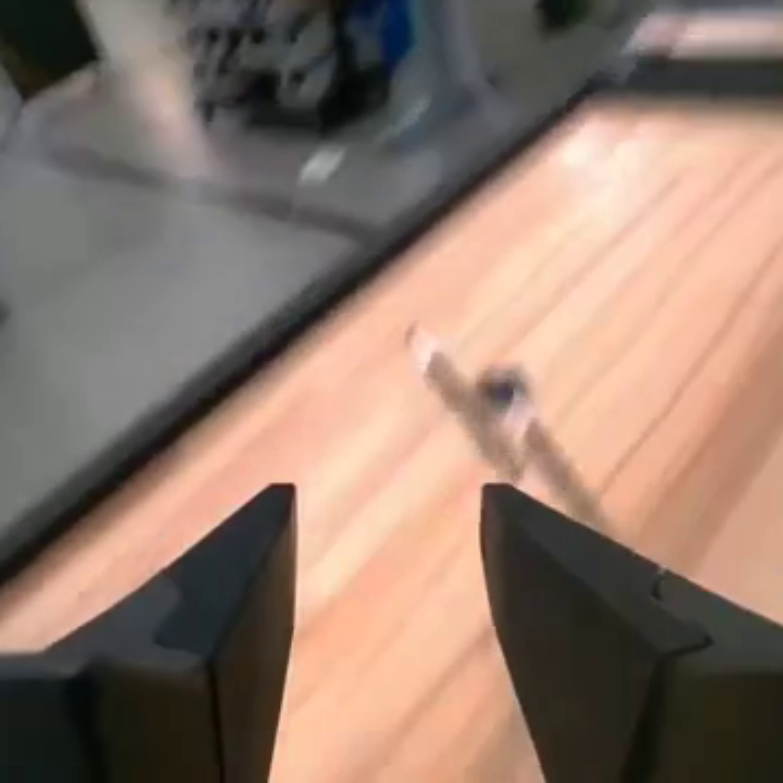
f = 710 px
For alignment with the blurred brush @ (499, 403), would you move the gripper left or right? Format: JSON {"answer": "right"}
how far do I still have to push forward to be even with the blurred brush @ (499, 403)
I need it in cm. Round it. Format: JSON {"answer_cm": 27}
